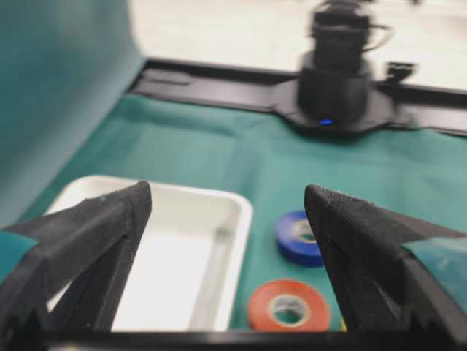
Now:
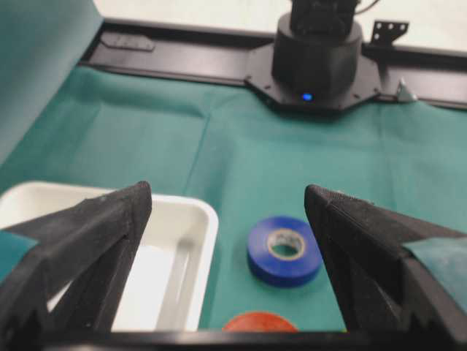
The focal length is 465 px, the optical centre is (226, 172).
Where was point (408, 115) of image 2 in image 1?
[417, 140]
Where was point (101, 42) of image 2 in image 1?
[143, 77]
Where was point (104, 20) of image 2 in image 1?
[147, 59]
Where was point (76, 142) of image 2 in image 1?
[126, 152]
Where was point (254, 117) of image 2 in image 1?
[280, 137]
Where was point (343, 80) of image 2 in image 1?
[358, 109]
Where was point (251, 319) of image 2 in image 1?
[280, 285]
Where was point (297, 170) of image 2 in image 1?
[318, 179]
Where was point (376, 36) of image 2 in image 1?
[391, 75]
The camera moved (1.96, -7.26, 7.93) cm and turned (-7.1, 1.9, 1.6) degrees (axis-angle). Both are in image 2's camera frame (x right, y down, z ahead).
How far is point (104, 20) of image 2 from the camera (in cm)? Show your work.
Same point in image 1: (147, 59)
Lens distortion: small
Without the rotation = (147, 59) rotated by (7.1, -1.9, -1.6) degrees = (124, -3)
Shift in y = -3 - 20 = -23 px
Pixels from centre = -3 - 172 = -175 px
Depth = (focal length * move down - pixels from centre * move ahead) / shift = (465 * (-7.26) - (-175) * 7.93) / (-23) = (-3375.9 - (-1387.75)) / (-23) = -1988.15 / (-23) = 86.4 cm
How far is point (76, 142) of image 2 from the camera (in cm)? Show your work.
Same point in image 1: (126, 152)
Lens distortion: small
Without the rotation = (126, 152) rotated by (7.1, -1.9, -1.6) degrees = (107, 96)
Shift in y = 96 - 142 = -46 px
Pixels from centre = 96 - 172 = -76 px
Depth = (focal length * move down - pixels from centre * move ahead) / shift = (465 * (-7.26) - (-76) * 7.93) / (-46) = (-3375.9 - (-602.68)) / (-46) = -2773.22 / (-46) = 60.3 cm
